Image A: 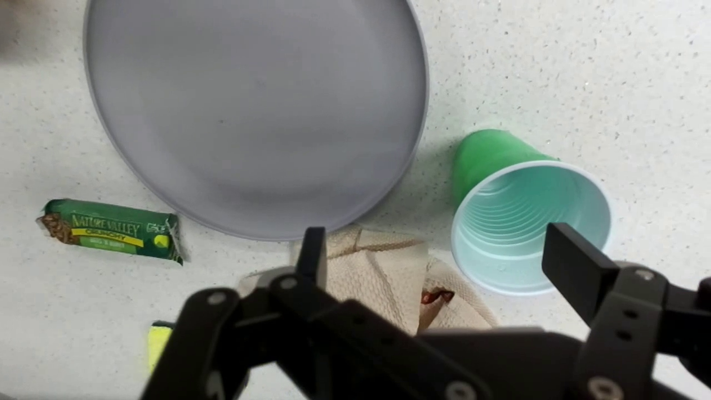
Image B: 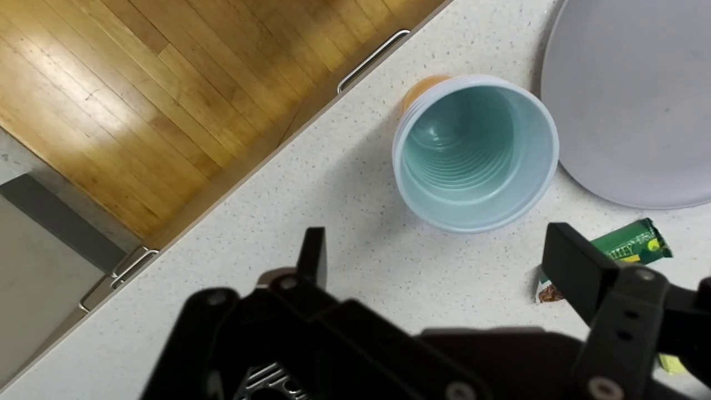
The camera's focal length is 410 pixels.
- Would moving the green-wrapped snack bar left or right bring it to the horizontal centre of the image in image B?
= left
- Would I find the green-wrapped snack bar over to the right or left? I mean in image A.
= left
